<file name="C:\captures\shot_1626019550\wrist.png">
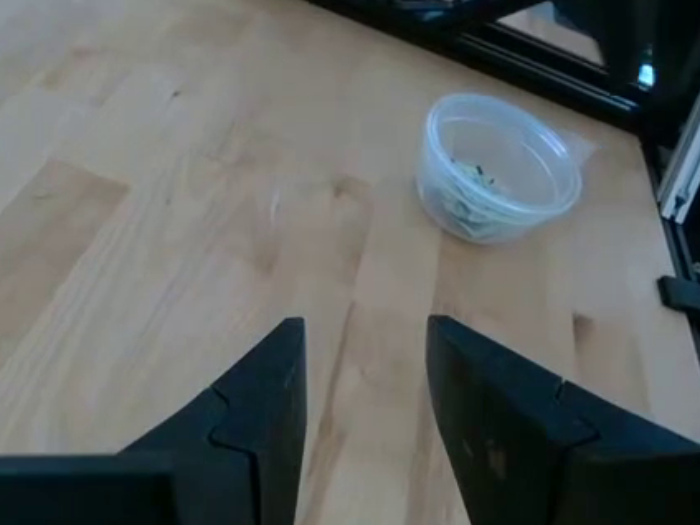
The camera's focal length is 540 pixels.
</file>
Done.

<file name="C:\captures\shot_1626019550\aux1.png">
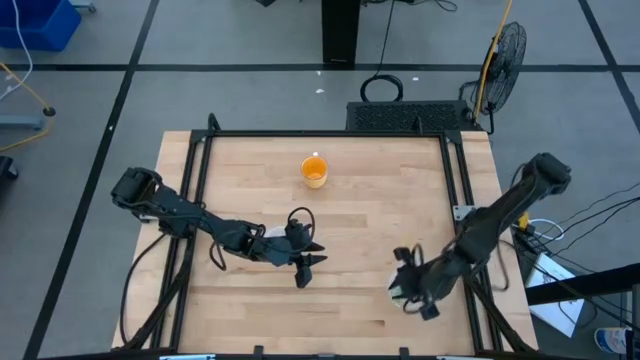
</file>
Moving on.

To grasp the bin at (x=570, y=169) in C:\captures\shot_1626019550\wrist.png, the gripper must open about 10.0 centimetres.
